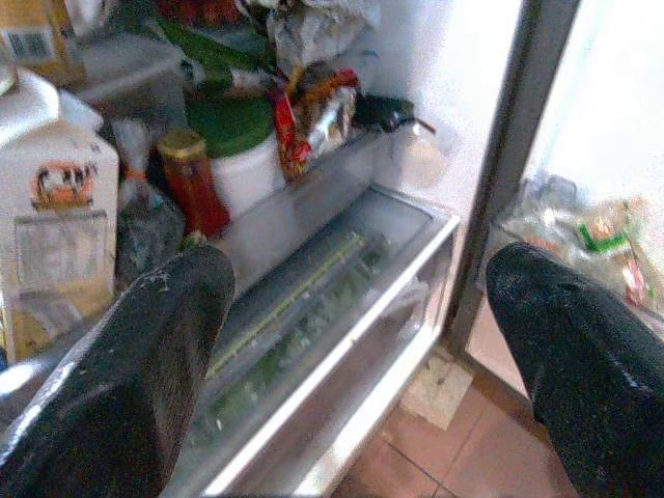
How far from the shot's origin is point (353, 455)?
64.2cm

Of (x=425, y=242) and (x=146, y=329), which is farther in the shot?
(x=425, y=242)

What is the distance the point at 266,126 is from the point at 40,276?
224mm

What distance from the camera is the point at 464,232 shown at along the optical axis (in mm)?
584

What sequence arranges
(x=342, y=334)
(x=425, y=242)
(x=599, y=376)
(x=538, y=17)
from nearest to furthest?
(x=599, y=376), (x=538, y=17), (x=342, y=334), (x=425, y=242)

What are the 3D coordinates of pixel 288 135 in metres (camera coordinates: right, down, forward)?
(-0.045, -0.109, 0.415)

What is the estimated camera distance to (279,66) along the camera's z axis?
43.2cm

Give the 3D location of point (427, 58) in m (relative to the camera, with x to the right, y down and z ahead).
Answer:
(0.099, -0.202, 0.453)

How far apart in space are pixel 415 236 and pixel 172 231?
0.319 metres

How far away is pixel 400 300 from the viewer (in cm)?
50.0

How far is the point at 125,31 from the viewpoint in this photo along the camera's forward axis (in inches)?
15.26

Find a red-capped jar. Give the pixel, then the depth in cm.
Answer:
(192,181), 35.5 cm

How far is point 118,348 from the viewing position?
0.061 m

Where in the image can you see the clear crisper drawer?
[332,312]

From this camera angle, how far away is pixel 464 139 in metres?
0.488

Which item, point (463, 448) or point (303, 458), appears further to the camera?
point (463, 448)

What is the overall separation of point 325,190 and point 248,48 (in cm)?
17.2

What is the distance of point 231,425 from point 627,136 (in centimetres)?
43.4

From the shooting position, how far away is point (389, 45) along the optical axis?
0.466 meters

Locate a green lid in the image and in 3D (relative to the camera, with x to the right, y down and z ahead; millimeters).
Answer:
(233, 127), at (-92, -111, 391)
